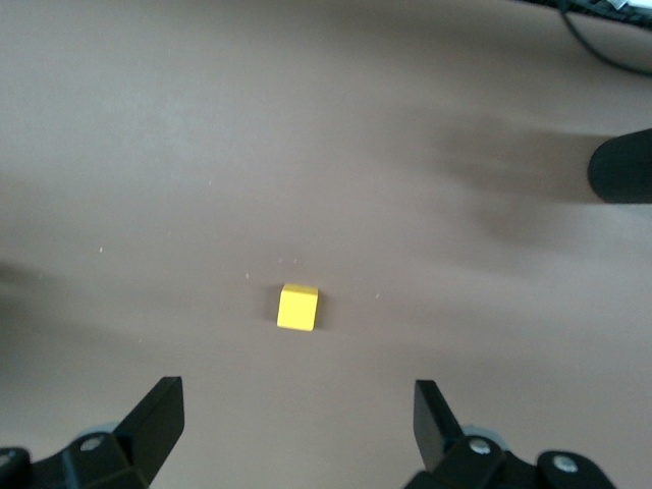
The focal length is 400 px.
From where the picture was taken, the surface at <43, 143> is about 22.3 inches away.
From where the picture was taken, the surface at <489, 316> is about 23.1 inches away.
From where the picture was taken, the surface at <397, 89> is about 21.7 inches away.
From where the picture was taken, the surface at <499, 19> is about 21.2 inches away.
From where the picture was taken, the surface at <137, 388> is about 23.9 inches away.
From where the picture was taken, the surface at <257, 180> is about 22.4 inches away.
